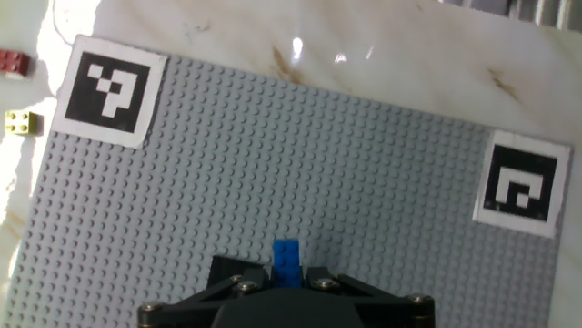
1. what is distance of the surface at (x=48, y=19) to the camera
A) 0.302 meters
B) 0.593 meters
A
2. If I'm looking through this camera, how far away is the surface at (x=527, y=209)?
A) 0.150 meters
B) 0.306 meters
B
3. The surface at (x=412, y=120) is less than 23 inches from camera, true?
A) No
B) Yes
B
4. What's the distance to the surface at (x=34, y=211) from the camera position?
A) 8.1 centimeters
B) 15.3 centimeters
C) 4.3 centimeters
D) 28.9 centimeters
D
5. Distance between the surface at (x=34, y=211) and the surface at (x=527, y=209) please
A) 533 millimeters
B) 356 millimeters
B
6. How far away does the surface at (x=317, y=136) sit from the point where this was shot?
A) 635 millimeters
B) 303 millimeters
B
